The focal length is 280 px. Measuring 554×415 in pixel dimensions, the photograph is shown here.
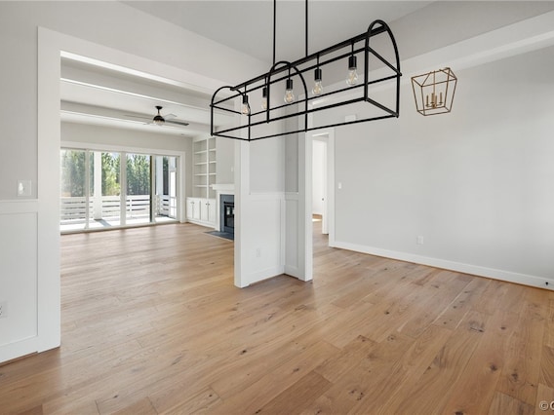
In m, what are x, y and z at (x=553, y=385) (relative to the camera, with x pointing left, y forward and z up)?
(-1.66, 1.59, -1.07)

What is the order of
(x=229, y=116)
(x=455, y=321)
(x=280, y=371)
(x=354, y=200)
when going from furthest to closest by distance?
(x=229, y=116) → (x=354, y=200) → (x=455, y=321) → (x=280, y=371)

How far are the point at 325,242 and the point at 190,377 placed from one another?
14.3 feet

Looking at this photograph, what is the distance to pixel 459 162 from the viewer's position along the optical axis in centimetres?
373

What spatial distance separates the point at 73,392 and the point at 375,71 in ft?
10.8

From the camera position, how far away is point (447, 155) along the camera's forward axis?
3845mm

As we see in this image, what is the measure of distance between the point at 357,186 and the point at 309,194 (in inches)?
69.9

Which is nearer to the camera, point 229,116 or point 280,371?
point 280,371

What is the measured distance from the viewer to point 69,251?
17.0 ft

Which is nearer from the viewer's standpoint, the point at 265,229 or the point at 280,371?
the point at 280,371

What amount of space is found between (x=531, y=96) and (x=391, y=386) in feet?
11.9

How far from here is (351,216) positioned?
5.04 metres

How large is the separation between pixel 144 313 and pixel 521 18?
387cm

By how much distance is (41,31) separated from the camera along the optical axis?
2036 millimetres

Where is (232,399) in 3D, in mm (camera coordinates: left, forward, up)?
(241, 1567, -1069)

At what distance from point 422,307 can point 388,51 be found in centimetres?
247

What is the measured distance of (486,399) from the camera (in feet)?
4.95

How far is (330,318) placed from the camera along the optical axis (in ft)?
8.21

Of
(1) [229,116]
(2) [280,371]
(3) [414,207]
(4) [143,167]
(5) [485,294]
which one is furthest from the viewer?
(4) [143,167]

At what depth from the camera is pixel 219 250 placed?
5.24 metres

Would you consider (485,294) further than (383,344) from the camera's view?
Yes

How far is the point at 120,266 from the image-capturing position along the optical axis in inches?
166

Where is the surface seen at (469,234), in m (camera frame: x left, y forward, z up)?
(-2.63, 3.68, -0.37)
